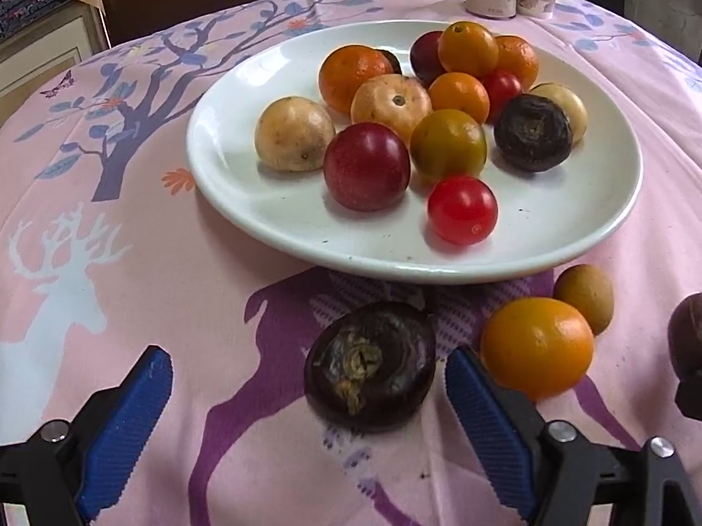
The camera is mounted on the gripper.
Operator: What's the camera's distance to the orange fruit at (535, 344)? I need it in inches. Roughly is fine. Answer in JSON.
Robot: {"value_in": 4}
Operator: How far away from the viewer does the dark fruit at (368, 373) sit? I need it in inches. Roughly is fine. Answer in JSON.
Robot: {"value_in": 5}
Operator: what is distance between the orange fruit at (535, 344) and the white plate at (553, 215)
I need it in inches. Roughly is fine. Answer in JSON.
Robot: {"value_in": 3}
